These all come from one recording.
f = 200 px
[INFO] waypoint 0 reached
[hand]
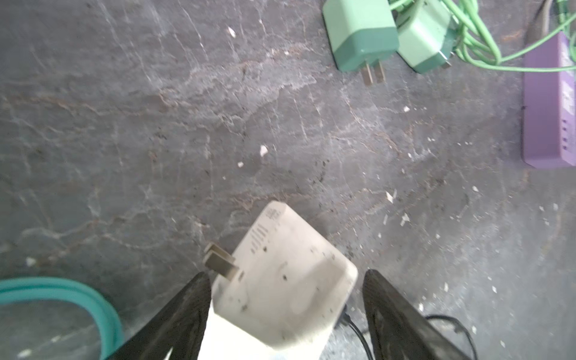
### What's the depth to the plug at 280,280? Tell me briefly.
The depth of the plug at 280,280 is 3.7 inches.

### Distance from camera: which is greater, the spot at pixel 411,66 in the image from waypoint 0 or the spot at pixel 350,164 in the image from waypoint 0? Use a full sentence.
Measured from the camera, the farther of the spot at pixel 411,66 in the image from waypoint 0 and the spot at pixel 350,164 in the image from waypoint 0 is the spot at pixel 411,66 in the image from waypoint 0.

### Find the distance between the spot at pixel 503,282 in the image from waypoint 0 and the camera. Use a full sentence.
The depth of the spot at pixel 503,282 in the image from waypoint 0 is 8.9 inches.

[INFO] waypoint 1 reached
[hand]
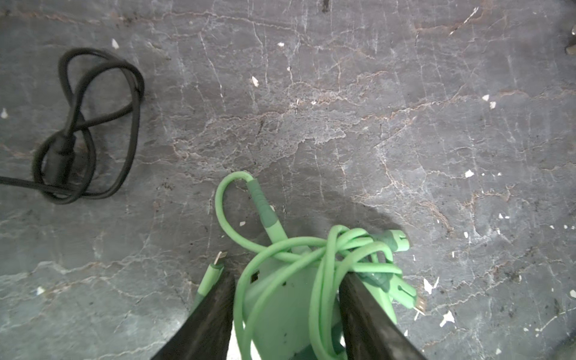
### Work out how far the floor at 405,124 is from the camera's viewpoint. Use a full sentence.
The floor at 405,124 lies at roughly 5.2 inches from the camera.

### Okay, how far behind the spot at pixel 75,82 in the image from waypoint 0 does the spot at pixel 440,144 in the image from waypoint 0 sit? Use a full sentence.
Compared with the spot at pixel 75,82 in the image from waypoint 0, the spot at pixel 440,144 in the image from waypoint 0 is farther from the lens by 4.1 inches.

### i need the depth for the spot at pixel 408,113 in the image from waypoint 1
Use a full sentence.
The spot at pixel 408,113 in the image from waypoint 1 sits 5.2 inches from the camera.

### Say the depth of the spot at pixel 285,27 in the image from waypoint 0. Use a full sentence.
The estimated depth of the spot at pixel 285,27 in the image from waypoint 0 from the camera is 5.4 inches.

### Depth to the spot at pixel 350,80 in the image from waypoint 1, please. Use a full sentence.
The picture puts the spot at pixel 350,80 in the image from waypoint 1 at a depth of 5.0 inches.

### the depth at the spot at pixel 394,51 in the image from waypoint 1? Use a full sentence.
Looking through the camera, the spot at pixel 394,51 in the image from waypoint 1 is about 5.2 inches away.

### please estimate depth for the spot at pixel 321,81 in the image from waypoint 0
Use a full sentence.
The scene depth at the spot at pixel 321,81 in the image from waypoint 0 is 5.7 inches.

